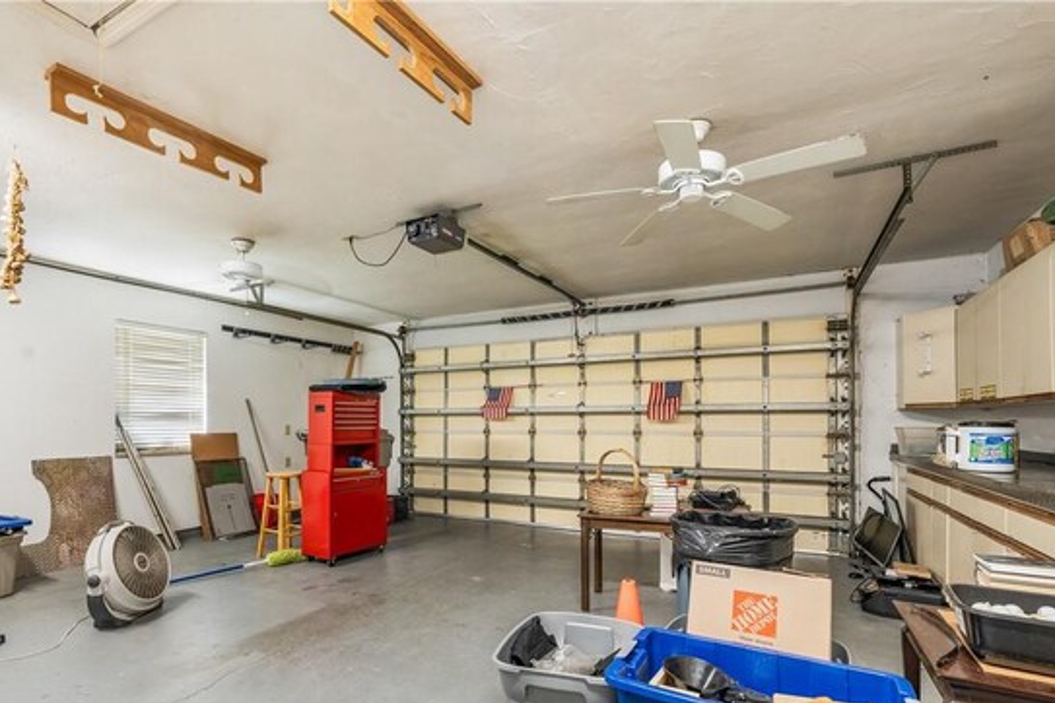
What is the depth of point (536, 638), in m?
2.168
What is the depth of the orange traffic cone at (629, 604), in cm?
279.3
